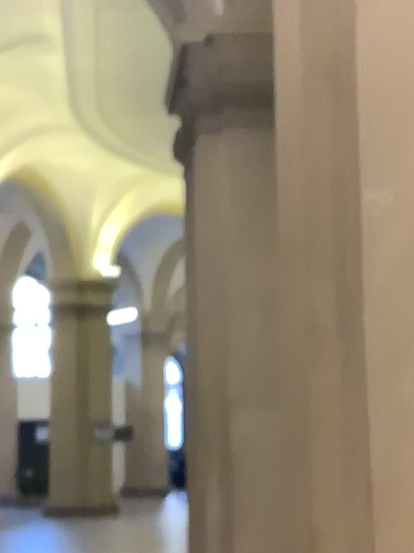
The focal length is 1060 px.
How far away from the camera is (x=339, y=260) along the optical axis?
404 centimetres

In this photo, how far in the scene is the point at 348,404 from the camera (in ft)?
12.9

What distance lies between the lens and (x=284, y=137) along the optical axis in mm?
4504

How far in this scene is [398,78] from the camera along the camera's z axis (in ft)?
13.2

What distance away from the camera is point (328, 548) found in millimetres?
4004

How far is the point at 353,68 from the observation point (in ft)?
13.2
